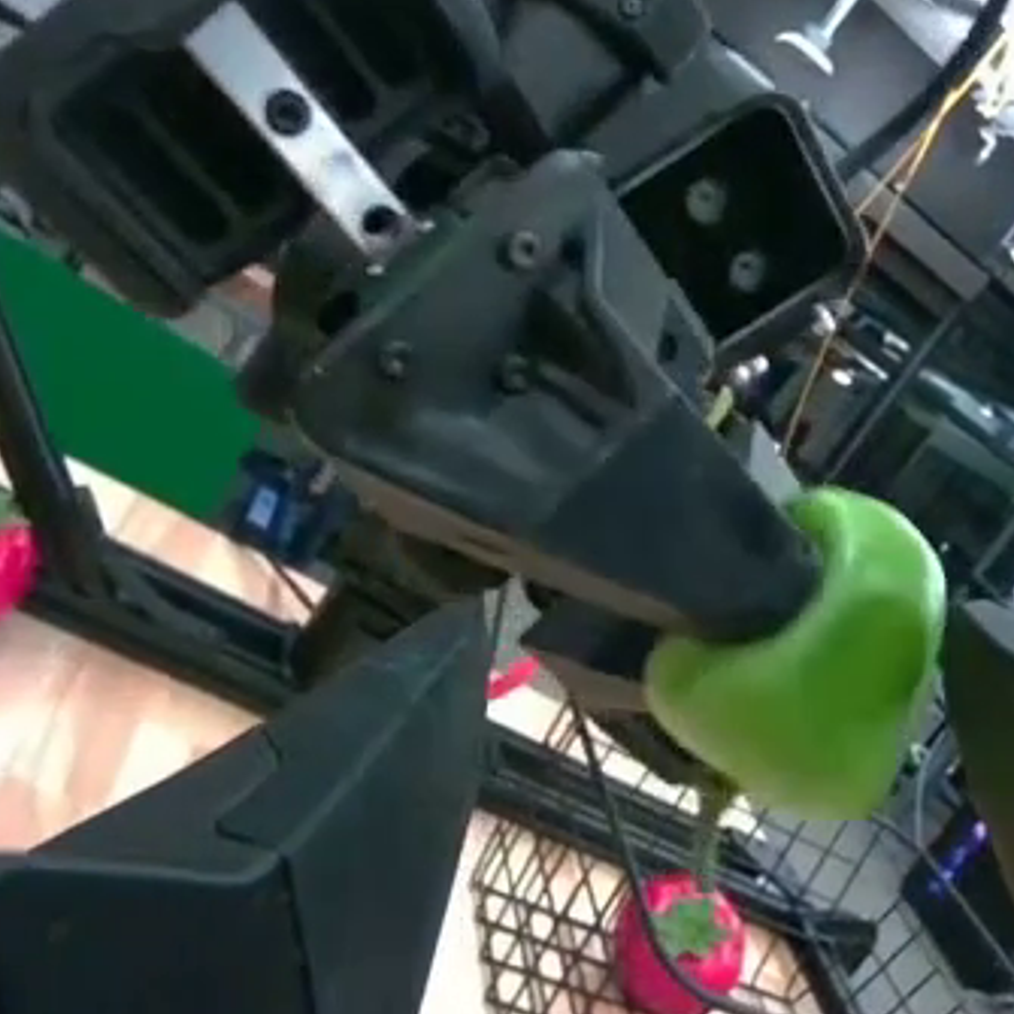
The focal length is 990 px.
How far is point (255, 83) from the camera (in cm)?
13.2
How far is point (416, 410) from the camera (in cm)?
14.0
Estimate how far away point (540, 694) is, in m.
0.744
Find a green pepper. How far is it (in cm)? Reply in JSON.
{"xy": [852, 661], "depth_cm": 10.4}
